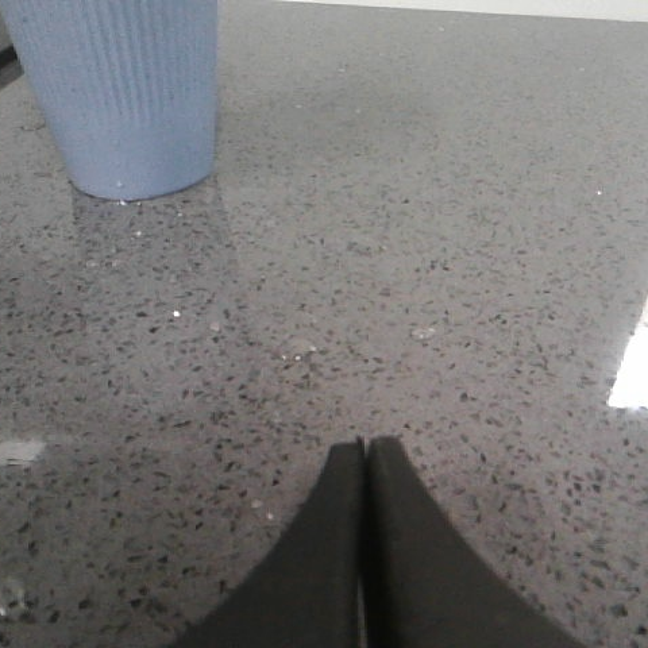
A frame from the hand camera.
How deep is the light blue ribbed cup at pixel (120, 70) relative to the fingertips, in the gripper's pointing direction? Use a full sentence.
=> To be level with the light blue ribbed cup at pixel (120, 70), the gripper must still advance 0.137 meters.
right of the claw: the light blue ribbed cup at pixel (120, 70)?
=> Nope.
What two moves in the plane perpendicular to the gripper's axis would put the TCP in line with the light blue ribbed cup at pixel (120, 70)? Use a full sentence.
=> The alignment correction needed for the light blue ribbed cup at pixel (120, 70) in gripper coordinates is 0.085 meters left and 0.067 meters up.
